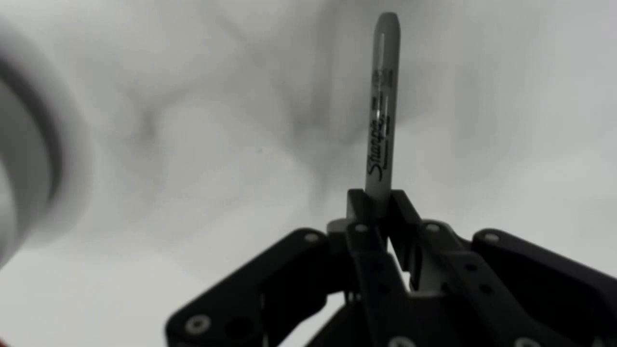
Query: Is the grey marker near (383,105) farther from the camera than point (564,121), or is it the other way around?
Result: point (564,121)
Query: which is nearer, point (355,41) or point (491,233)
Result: point (491,233)
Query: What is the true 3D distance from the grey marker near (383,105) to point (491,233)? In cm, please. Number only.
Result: 6.7
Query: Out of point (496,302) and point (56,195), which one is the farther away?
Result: point (56,195)
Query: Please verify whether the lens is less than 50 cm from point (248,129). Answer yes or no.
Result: Yes
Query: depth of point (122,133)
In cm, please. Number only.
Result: 23.7
